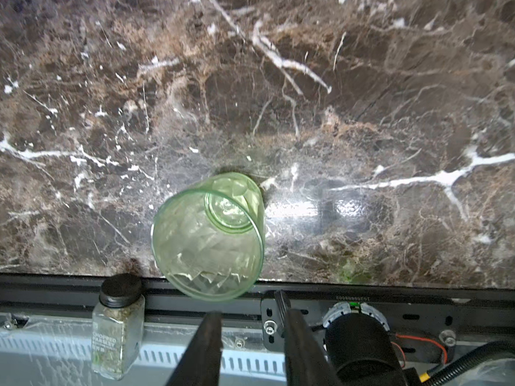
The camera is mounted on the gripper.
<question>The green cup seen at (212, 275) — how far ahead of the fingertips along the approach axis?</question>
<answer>I'd say 8.8 cm.</answer>
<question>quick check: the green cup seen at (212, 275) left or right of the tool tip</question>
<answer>Looks like left.</answer>
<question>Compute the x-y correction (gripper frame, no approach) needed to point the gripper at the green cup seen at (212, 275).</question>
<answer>Shift 3.1 cm left and 6.8 cm down.</answer>
